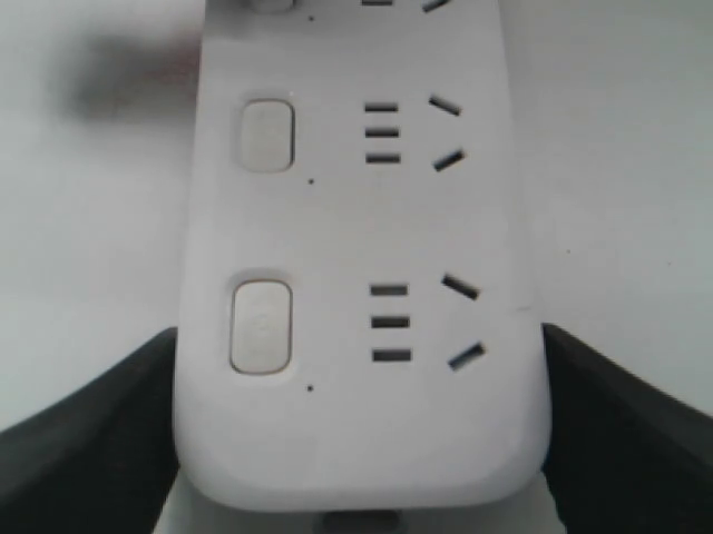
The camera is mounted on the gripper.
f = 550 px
Checking: how far is pixel (593, 210) from my camera right now? [centimeters] Round it. Answer in a sentence. The depth is 14 cm.
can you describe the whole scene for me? a white power strip with rounded corners runs up the middle of the view, with rows of dark socket slots on the right and rounded switches on the left. dark gripper parts show at the lower left and lower right. the background is a plain, pale surface with a blurry dark patch near the upper left.
From pixel (23, 207), how far is pixel (74, 514)? [centimeters] Round it. Tell me briefly. Around 9 cm, point to point.
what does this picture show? a close-up of a white power strip with sockets and switches, between dark gripper fingers over a pale surface.
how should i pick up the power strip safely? unplug it first, grip the sides
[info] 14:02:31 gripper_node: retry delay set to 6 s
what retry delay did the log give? 6 s
